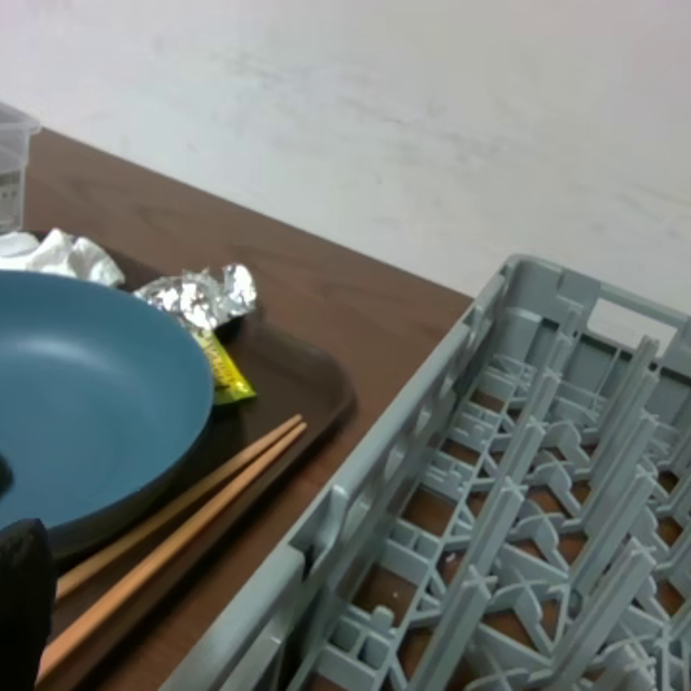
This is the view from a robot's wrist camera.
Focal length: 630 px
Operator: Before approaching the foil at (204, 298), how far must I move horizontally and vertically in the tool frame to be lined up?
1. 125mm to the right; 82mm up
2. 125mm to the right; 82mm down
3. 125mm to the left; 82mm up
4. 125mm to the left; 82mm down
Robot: 4
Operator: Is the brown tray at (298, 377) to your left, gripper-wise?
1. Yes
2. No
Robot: 1
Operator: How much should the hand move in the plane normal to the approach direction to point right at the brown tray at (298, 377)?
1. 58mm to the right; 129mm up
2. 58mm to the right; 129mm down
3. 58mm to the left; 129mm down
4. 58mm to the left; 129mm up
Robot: 3
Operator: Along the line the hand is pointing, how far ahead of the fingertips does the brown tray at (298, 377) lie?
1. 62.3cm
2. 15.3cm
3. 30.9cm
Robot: 3
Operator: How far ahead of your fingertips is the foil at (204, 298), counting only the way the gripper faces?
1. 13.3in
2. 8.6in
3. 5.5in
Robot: 1
